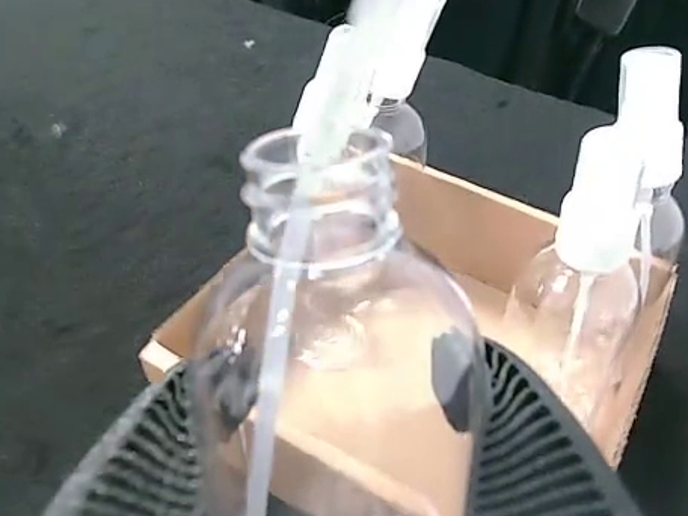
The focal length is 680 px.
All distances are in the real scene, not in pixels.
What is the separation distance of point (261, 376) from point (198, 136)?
14.51 inches

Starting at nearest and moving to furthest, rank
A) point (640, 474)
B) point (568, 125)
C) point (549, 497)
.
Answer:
point (549, 497), point (640, 474), point (568, 125)

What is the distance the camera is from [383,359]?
105 millimetres

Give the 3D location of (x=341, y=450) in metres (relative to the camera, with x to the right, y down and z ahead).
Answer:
(0.000, 0.029, 0.103)

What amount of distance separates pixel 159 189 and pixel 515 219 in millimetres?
212

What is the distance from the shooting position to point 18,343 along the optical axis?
343 millimetres

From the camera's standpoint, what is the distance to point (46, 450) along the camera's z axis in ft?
1.02

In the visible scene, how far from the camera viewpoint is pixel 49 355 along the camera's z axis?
13.36 inches

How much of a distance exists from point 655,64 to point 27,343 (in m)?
0.30

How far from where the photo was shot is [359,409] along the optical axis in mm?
104

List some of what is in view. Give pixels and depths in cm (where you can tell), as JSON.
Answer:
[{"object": "clear uncapped bottle", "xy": [332, 387]}, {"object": "cardboard box", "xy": [483, 230], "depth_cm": 34.8}]

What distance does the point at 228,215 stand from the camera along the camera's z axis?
40.3cm

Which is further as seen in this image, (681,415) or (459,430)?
(681,415)

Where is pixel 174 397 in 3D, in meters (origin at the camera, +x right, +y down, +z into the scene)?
(-0.026, 0.022, 0.110)

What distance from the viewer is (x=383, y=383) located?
104 millimetres

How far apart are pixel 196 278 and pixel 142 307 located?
0.104ft

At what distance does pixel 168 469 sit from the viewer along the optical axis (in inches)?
3.88

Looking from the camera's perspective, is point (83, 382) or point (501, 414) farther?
point (83, 382)
